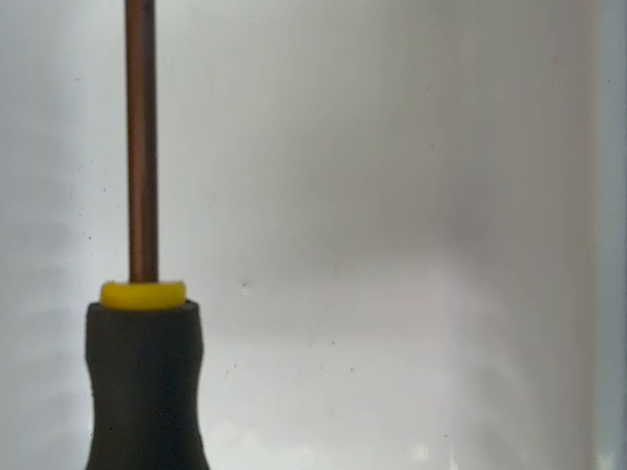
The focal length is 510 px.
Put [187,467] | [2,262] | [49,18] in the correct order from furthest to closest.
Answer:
1. [49,18]
2. [2,262]
3. [187,467]

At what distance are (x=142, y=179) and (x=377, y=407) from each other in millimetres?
123

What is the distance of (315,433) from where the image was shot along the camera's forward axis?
0.18 metres

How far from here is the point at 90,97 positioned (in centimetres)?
18.8

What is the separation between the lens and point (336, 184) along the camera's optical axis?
0.18 metres

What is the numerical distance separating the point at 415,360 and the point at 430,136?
67 millimetres

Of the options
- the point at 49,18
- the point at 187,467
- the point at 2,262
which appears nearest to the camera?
the point at 187,467

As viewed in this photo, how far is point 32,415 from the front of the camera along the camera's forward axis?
0.522ft

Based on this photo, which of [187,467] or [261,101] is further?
[261,101]

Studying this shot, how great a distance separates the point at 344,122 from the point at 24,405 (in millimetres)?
142

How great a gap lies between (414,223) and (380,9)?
6.5cm

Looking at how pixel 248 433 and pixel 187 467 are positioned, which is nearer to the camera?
pixel 187 467

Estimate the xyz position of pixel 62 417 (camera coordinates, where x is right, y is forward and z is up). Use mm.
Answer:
(-94, 174, -65)

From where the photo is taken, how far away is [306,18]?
0.18 meters

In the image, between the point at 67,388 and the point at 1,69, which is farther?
the point at 67,388

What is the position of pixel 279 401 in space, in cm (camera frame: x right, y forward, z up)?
(-1.3, 18.2, -5.5)

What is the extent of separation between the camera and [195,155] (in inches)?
7.34

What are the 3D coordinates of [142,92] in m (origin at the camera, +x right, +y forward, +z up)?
(-0.030, 0.086, 0.023)

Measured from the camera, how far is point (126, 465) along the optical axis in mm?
72

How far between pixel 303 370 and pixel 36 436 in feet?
0.32

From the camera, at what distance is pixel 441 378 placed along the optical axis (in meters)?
0.18

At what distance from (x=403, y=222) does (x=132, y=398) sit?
12.0 centimetres

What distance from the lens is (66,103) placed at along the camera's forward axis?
18.4cm
